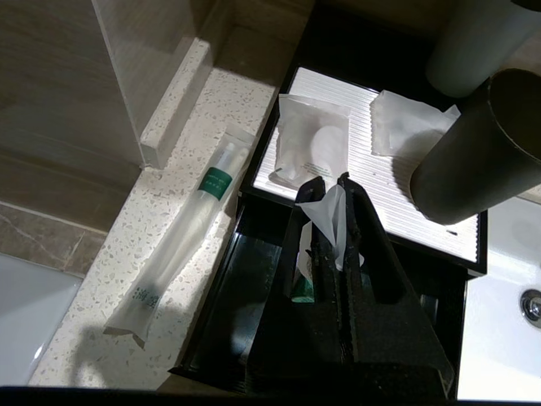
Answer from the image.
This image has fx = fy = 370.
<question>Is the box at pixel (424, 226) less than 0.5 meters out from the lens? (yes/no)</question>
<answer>Yes</answer>
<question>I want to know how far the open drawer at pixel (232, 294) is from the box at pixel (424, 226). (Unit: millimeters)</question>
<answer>174 millimeters</answer>
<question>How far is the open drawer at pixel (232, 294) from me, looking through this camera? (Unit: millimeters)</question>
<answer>312 millimeters</answer>
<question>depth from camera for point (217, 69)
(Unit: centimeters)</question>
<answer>43.5 centimeters</answer>
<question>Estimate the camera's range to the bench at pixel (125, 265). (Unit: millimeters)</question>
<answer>323 millimeters</answer>
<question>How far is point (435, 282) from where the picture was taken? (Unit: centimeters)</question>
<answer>32.8 centimeters</answer>
